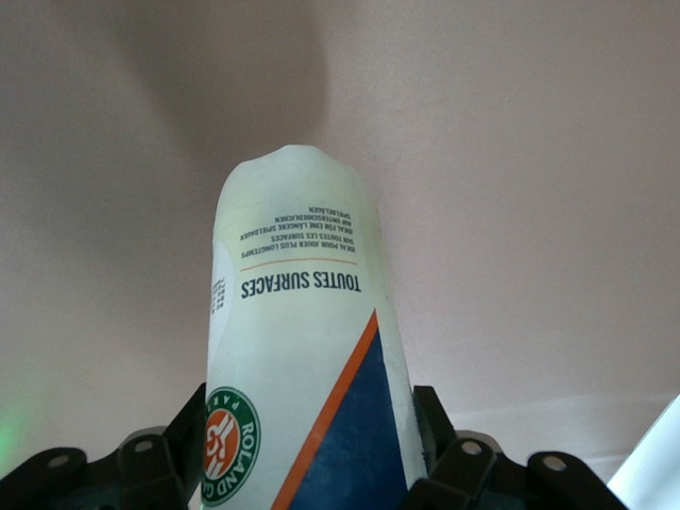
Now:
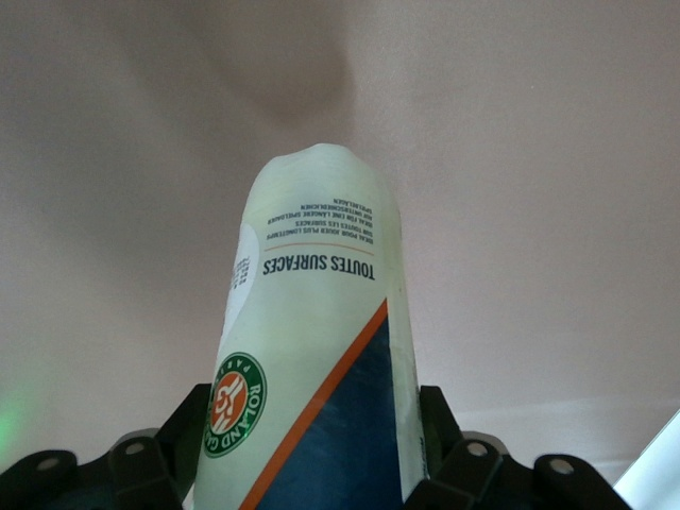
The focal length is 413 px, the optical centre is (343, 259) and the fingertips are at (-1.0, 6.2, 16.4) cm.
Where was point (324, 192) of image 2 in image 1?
[298, 201]
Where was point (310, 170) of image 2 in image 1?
[281, 177]
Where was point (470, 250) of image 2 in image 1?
[455, 254]
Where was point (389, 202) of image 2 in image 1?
[366, 203]
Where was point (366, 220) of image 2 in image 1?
[345, 227]
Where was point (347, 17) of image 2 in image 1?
[325, 37]
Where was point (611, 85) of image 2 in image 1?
[584, 95]
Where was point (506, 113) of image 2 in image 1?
[483, 124]
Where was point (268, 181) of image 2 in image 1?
[236, 191]
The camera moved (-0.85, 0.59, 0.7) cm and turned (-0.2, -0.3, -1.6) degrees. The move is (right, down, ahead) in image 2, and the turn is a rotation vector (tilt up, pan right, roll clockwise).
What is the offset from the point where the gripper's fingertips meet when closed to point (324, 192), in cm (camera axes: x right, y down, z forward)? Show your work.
Match in image 1: (298, 201)
Lens distortion: small
Without the rotation = (298, 201) rotated by (0.2, 0.3, 1.6) degrees = (302, 198)
Disparity in x = 302 - 324 = -22 px
Pixels from centre = 302 - 343 = -41 px
Depth = (focal length * move right - pixels from centre * move ahead) / disparity = (413 * (-0.85) - (-41) * 0.7) / (-22) = (-351.05 - (-28.7)) / (-22) = -322.35 / (-22) = 14.7 cm
Right of the camera = (x - centre x) * depth / focal length = (324 - 343) * 14.7 / 413 = -0.7 cm
Down from the camera = (y - centre y) * depth / focal length = (192 - 259) * 14.7 / 413 = -2.4 cm
From the fingertips = (right, down, depth) - fingertips = (-0.7, -2.4, 14.7) - (-1.0, 6.2, 16.4) = (0.3, -8.6, -1.7) cm
If I closed now, would that point be between the fingertips? no
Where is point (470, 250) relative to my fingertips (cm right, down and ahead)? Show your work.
Match in image 1: (455, 254)
Lens distortion: small
Without the rotation = (455, 254) rotated by (0.2, 0.3, 1.6) degrees = (457, 256)
Disparity in x = 457 - 470 = -13 px
Pixels from centre = 457 - 343 = 114 px
Depth = (focal length * move right - pixels from centre * move ahead) / disparity = (413 * (-0.85) - 114 * 0.7) / (-13) = (-351.05 - 79.8) / (-13) = -430.85 / (-13) = 33.1 cm
Right of the camera = (x - centre x) * depth / focal length = (470 - 343) * 33.1 / 413 = 10.2 cm
Down from the camera = (y - centre y) * depth / focal length = (250 - 259) * 33.1 / 413 = -0.7 cm
From the fingertips = (right, down, depth) - fingertips = (10.2, -0.7, 33.1) - (-1.0, 6.2, 16.4) = (11.2, -6.9, 16.7) cm
If I closed now, would that point be between the fingertips? no
